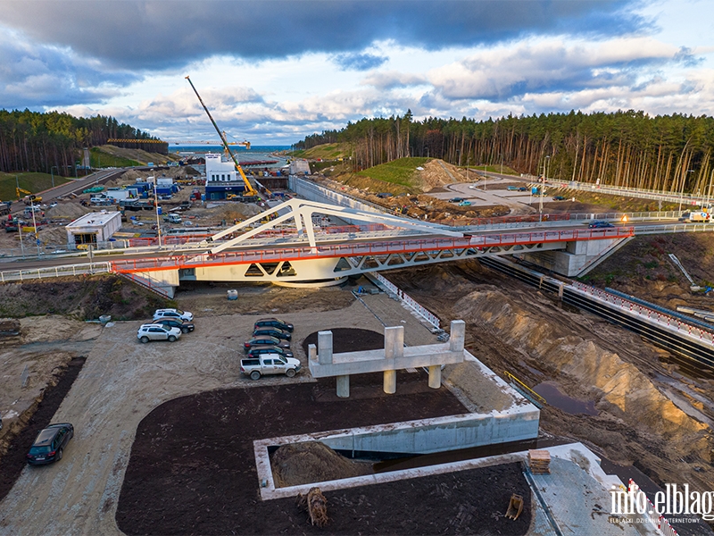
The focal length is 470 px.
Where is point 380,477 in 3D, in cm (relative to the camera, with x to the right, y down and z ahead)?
(105, 935, 2110)

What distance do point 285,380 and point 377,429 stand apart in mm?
7711

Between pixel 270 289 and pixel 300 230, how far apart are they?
7.80m

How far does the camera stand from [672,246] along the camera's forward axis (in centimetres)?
5715

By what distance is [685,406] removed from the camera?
1219 inches

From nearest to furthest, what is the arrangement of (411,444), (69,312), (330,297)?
(411,444) → (69,312) → (330,297)

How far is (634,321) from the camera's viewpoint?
143 feet

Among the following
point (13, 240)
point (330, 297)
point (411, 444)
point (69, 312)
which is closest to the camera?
point (411, 444)

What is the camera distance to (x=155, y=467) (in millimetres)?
21424

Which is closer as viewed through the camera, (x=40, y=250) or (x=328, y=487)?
(x=328, y=487)

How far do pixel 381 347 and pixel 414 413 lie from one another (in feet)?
30.0

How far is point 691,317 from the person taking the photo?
44.1 m

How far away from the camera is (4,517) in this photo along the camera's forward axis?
18.4m

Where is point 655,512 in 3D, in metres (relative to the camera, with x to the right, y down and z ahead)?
(12.55, 10.27, 20.05)

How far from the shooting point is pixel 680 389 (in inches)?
1327

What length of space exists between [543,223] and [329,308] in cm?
3711

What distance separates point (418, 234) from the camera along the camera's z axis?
2400 inches

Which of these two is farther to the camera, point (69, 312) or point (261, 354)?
point (69, 312)

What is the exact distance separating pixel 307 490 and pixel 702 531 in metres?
17.9

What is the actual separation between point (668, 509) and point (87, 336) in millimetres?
38257

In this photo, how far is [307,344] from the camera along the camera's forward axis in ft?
115

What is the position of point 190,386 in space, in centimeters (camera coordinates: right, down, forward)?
(-1017, 723, 2869)

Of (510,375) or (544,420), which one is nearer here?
(544,420)
